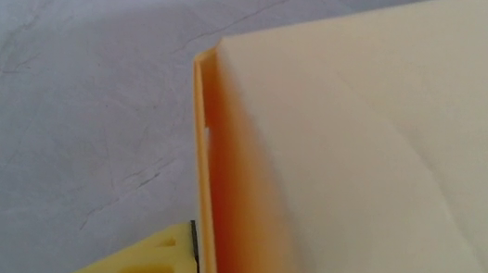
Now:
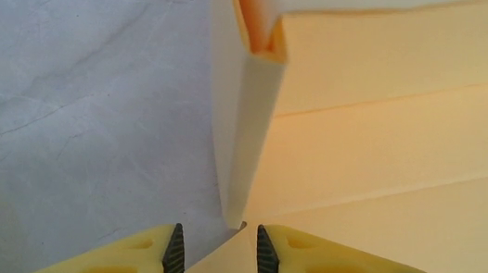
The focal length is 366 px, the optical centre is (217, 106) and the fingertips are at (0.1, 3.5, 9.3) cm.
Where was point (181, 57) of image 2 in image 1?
[14, 148]
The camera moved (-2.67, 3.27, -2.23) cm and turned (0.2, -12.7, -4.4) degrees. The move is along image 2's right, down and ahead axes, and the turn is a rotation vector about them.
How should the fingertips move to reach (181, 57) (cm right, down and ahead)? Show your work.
Same point in image 1: (14, 148)
Lens distortion: small
Without the rotation = (14, 148) rotated by (-0.2, 12.7, 4.4) degrees = (107, 134)
Parallax in y = 134 - 57 = 77 px
Pixels from centre = 134 - 106 = 28 px
Depth = (focal length * move down - pixels from centre * move ahead) / parallax = (366 * 3.27 - 28 * (-2.23)) / 77 = (1196.82 - (-62.44)) / 77 = 1259.26 / 77 = 16.4 cm
Right of the camera = (x - centre x) * depth / focal length = (181 - 217) * 16.4 / 366 = -1.6 cm
Down from the camera = (y - centre y) * depth / focal length = (57 - 106) * 16.4 / 366 = -2.2 cm
From the fingertips = (right, down, depth) - fingertips = (-1.6, -2.2, 16.4) - (0.1, 3.5, 9.3) = (-1.7, -5.7, 7.1) cm
If I closed now, would that point be between the fingertips? no
